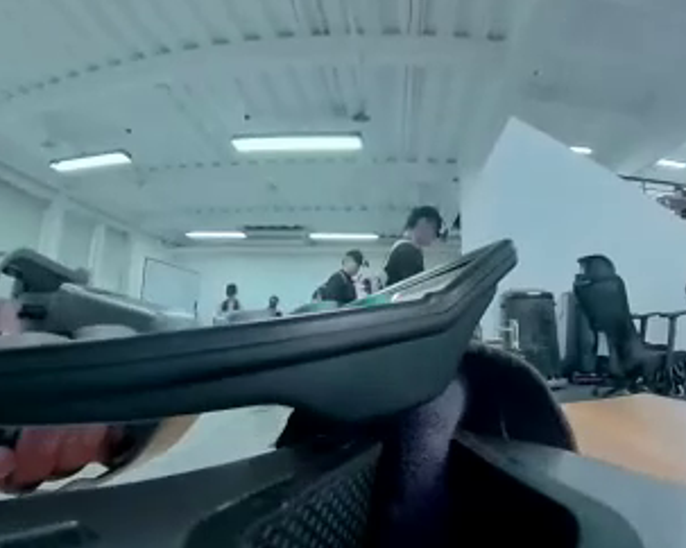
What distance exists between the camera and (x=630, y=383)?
65.16 inches

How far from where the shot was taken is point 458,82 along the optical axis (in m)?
2.441

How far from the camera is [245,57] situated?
7.246 feet

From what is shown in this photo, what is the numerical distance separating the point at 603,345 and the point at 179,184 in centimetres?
528.9

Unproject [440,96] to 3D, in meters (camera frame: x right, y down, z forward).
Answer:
(0.786, -1.541, 2.653)

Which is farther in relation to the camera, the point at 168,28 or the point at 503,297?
the point at 503,297

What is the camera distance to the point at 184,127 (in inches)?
132.64

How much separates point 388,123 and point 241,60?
1496 mm

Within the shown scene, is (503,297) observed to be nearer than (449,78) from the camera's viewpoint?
No

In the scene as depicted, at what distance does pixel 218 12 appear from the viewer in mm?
1940

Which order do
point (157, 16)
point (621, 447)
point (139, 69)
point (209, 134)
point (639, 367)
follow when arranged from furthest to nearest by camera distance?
point (209, 134), point (139, 69), point (157, 16), point (639, 367), point (621, 447)

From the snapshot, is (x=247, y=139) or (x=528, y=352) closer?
(x=528, y=352)

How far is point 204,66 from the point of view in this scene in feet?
7.432

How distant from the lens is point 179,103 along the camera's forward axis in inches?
116.28

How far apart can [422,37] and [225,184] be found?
3525 mm

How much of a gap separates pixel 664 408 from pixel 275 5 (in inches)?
107.76

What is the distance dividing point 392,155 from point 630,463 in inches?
149.44

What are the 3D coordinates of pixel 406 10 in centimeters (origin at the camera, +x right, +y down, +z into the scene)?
(32.9, -167.9, 182.7)

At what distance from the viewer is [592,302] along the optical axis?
5.834 ft

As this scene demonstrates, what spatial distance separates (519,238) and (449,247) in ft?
6.338

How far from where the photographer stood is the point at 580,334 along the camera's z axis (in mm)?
2979

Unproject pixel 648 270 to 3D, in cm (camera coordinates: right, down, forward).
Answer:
(396.5, -3.4, 337.4)

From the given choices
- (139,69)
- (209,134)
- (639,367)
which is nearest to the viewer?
(639,367)
